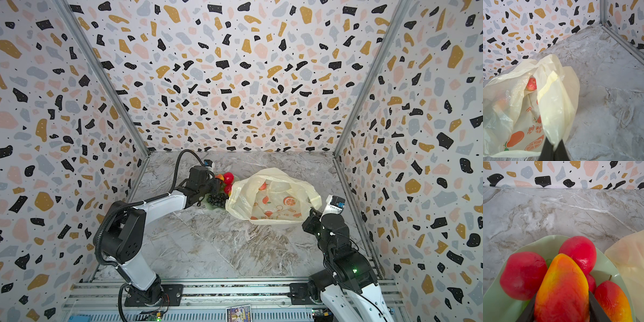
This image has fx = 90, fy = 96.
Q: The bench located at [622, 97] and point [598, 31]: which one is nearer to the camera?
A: The bench located at [622, 97], it seems.
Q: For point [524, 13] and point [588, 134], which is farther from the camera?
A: Point [524, 13] is farther.
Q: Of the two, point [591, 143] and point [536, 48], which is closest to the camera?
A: Point [591, 143] sits closer.
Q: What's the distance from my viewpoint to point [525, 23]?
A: About 50.7 cm.
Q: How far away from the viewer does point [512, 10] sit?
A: Approximately 44.7 cm.
